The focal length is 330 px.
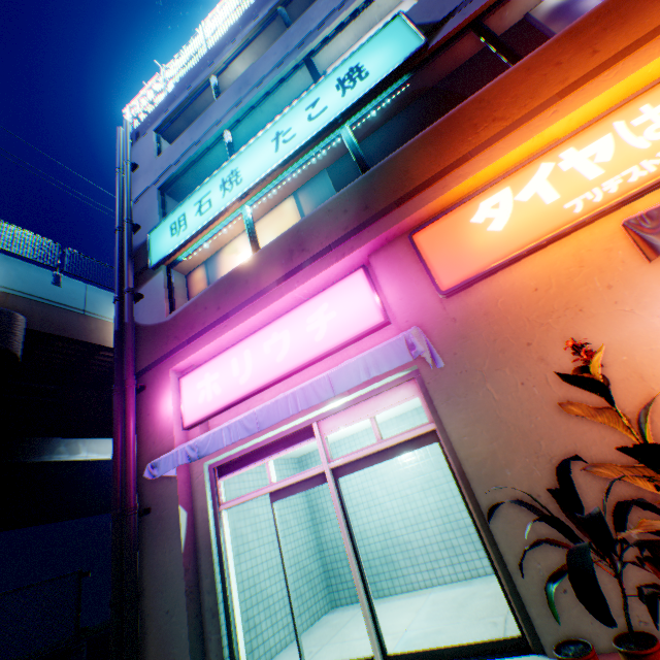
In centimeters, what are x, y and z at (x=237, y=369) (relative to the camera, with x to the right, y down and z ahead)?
(-174, 75, 624)

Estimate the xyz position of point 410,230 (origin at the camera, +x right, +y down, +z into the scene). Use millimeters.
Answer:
(1332, -1637, 5430)

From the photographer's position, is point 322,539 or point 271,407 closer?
point 271,407

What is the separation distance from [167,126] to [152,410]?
31.7 ft

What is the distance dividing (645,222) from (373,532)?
7.22 metres

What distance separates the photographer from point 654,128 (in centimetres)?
394

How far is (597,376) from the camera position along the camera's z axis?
3205 millimetres

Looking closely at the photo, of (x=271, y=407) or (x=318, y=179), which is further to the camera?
(x=318, y=179)

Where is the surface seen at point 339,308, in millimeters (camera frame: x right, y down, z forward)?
(162, -350, 5461)

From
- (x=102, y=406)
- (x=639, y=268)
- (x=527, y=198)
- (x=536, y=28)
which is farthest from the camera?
(x=102, y=406)

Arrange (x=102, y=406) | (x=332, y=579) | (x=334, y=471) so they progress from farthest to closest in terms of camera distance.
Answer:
(x=102, y=406), (x=332, y=579), (x=334, y=471)

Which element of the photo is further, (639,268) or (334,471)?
(334,471)

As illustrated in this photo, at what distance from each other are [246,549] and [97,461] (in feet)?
57.2

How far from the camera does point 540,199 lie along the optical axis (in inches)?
172

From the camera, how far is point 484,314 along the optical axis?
449 cm

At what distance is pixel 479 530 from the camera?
157 inches

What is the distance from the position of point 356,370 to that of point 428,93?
19.4 feet

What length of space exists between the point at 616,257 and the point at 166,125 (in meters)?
12.9

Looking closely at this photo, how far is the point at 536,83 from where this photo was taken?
4742mm

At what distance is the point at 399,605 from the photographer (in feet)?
19.8

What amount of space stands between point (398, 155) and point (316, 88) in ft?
10.2

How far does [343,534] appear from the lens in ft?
15.4

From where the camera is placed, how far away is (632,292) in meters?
3.75
